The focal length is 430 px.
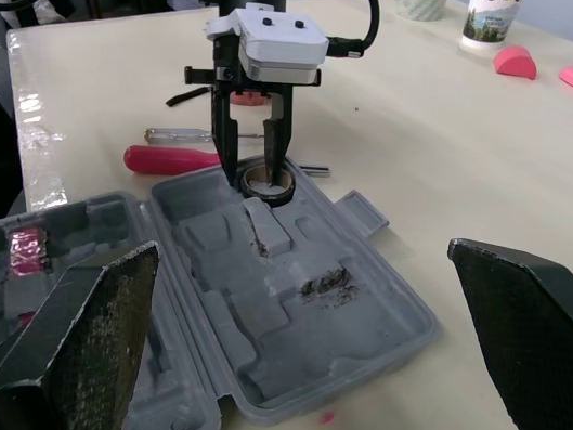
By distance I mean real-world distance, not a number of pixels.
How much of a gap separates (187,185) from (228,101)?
0.071m

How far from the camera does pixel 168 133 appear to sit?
15.73 inches

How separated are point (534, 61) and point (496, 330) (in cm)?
60.7

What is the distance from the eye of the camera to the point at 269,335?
0.775 feet

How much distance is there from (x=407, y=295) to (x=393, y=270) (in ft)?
0.061

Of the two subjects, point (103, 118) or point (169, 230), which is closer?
point (169, 230)

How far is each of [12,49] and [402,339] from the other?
2.210 feet

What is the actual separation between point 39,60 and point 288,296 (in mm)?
528

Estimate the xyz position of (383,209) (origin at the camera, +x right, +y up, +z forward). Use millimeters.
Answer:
(75, 4, 334)

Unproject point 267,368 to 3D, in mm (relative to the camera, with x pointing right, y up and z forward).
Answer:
(-10, -81, 220)

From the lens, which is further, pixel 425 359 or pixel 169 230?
pixel 169 230

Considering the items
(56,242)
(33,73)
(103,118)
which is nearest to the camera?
(56,242)

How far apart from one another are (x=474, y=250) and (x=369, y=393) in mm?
153

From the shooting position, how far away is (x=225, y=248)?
28.6 cm

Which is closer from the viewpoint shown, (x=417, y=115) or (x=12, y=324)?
(x=12, y=324)

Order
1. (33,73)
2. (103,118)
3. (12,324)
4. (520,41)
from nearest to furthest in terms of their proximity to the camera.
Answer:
(12,324), (103,118), (33,73), (520,41)

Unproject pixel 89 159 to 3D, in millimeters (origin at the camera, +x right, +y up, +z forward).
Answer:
(-180, 51, 381)

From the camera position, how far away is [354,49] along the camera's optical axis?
261 mm

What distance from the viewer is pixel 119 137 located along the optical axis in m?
0.409

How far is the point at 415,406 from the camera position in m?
0.218

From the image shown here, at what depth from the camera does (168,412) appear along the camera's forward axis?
201mm

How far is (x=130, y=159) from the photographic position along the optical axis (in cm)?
35.3

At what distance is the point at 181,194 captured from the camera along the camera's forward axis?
0.322 m
